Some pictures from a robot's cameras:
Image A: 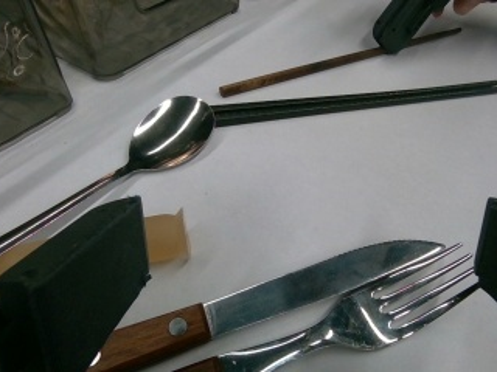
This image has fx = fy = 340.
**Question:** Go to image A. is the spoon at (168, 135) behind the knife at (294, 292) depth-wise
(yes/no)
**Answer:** Yes

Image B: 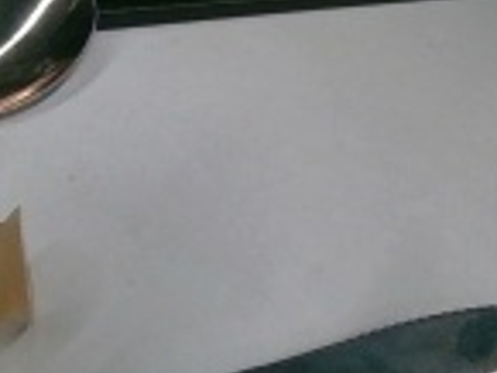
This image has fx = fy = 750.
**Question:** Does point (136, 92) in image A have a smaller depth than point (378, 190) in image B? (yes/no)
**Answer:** No

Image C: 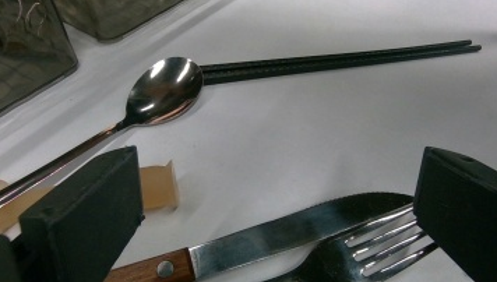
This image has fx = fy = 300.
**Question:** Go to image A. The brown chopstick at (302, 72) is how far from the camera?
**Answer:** ~236 mm

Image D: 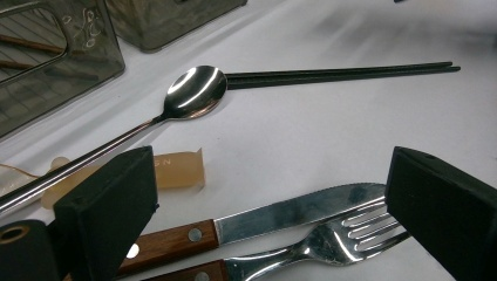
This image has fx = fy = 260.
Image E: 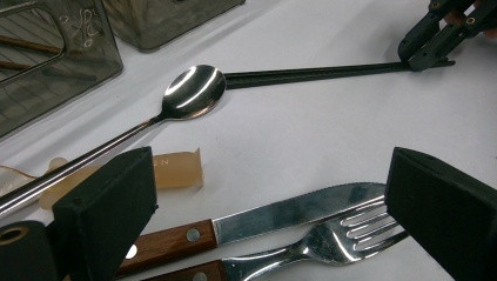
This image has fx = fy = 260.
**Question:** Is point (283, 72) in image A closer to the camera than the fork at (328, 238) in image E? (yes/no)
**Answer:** No

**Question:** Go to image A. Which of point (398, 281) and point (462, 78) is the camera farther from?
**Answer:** Point (462, 78)

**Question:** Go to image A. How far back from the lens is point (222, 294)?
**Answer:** ~132 mm

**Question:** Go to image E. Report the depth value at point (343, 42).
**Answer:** ~257 mm

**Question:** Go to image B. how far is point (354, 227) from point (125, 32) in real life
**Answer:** ~77 mm

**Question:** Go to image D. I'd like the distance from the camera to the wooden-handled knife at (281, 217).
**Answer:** ~129 mm

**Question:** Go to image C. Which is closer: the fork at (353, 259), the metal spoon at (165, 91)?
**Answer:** The fork

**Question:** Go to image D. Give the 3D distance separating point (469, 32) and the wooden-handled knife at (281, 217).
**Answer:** ~342 mm

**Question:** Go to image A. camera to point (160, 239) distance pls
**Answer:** ~135 mm

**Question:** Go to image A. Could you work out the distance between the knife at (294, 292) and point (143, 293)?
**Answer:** ~57 mm

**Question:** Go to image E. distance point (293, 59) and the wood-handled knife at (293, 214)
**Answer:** ~150 mm

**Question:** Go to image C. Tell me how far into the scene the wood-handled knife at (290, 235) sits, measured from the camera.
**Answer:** ~128 mm

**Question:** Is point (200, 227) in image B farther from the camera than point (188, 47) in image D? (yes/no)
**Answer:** No

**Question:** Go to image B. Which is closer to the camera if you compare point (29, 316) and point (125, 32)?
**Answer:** Point (29, 316)

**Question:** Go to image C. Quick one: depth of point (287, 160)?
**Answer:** ~159 mm

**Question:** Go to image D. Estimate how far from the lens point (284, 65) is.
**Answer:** ~221 mm

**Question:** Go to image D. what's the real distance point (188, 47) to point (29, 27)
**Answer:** ~136 mm

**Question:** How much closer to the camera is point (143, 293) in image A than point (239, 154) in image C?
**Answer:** 28 mm

